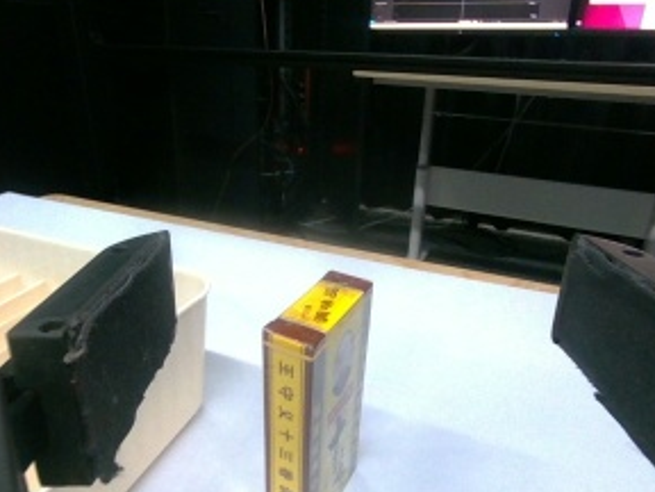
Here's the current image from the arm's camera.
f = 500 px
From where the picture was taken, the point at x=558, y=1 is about 2050 mm away.
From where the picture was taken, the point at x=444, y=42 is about 2297 mm away.
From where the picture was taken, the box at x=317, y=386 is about 199 mm away.
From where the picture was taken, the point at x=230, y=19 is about 1803 mm away.
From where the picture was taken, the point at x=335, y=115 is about 2094 mm away.
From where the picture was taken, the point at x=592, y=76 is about 1053 mm away.
